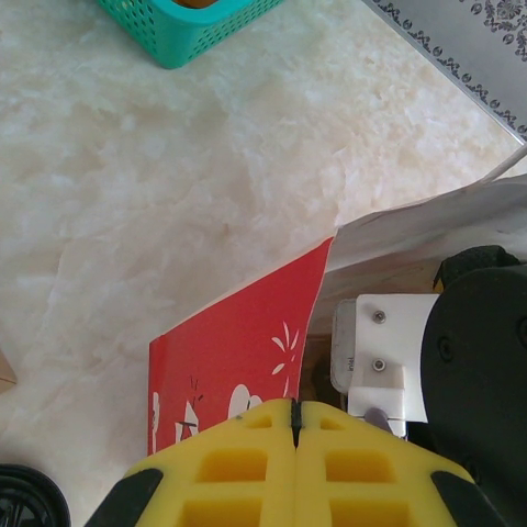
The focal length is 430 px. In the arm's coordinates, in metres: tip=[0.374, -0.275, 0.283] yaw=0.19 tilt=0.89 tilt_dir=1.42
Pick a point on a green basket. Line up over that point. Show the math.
Green basket: at (172, 32)
Where the gripper would land: (160, 429)
Gap right in the picture ≈ -0.036 m, ignoring height (the point only appears right of the landing spot because of the viewpoint)
Gap up in the picture ≈ 0.305 m
Picture right, in the arm's axes = (cos(yaw), sin(yaw)) = (cos(0.19), sin(0.19)) = (0.982, 0.189)
Picture up, in the arm's axes = (-sin(yaw), cos(yaw)) = (-0.189, 0.982)
Move = gap right * picture right + gap up * picture up = -0.036 * (0.982, 0.189) + 0.305 * (-0.189, 0.982) = (-0.093, 0.293) m
New position = tip + move = (0.374, -0.275) + (-0.093, 0.293) = (0.281, 0.018) m
Length of the move = sqrt((-0.093)^2 + 0.293^2) = 0.307 m
Lined up before the move (within 0.02 m)? 0.307 >= 0.02, so no
